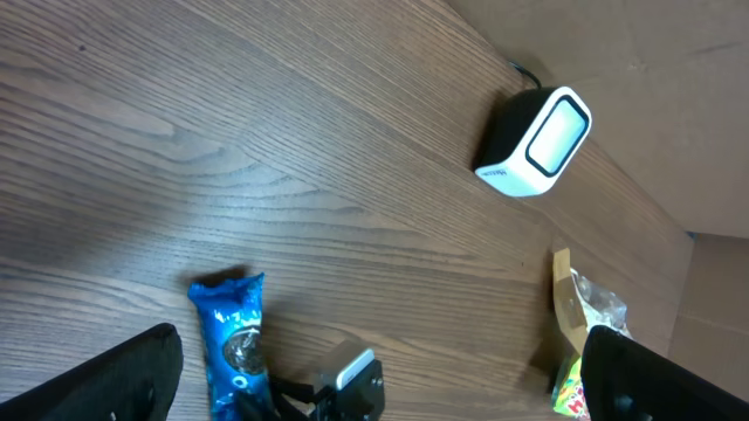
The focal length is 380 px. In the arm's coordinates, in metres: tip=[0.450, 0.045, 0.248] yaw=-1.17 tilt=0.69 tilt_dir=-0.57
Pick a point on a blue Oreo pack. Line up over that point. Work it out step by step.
Blue Oreo pack: pixel (229, 302)
Spot straight below the gripper: (194, 229)
Error right in the image ≈ 0.018 m
Error up in the image ≈ -0.054 m
Image right, in the arm's axes = (cos(yaw), sin(yaw)) = (cos(-1.17), sin(-1.17)) = (0.390, -0.921)
Image up, in the arm's axes = (-sin(yaw), cos(yaw)) = (0.921, 0.390)
Move = error right × image right + error up × image up = 0.018 × (0.390, -0.921) + (-0.054) × (0.921, 0.390) = (-0.043, -0.038) m
Target = tip + move = (0.450, 0.045) + (-0.043, -0.038) = (0.407, 0.007) m
Distance to move = √((-0.043)² + (-0.038)²) = 0.057 m
Already lined up (within 0.02 m)? 0.057 ≥ 0.02, so no
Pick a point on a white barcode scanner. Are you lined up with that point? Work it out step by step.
White barcode scanner: pixel (540, 126)
Spot straight below the gripper: (194, 229)
Error right in the image ≈ 0.341 m
Error up in the image ≈ 0.103 m
Image right, in the arm's axes = (cos(yaw), sin(yaw)) = (cos(-1.17), sin(-1.17)) = (0.390, -0.921)
Image up, in the arm's axes = (-sin(yaw), cos(yaw)) = (0.921, 0.390)
Move = error right × image right + error up × image up = 0.341 × (0.390, -0.921) + 0.103 × (0.921, 0.390) = (0.228, -0.274) m
Target = tip + move = (0.450, 0.045) + (0.228, -0.274) = (0.678, -0.229) m
Distance to move = √(0.228² + (-0.274)²) = 0.356 m
Lined up (within 0.02 m)? 0.356 ≥ 0.02, so no
